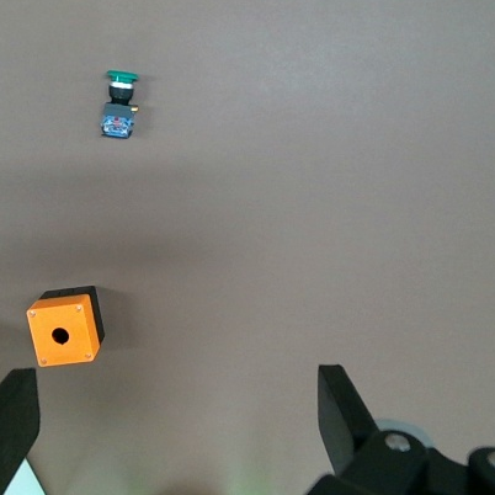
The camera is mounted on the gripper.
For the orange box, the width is 8.8 cm.
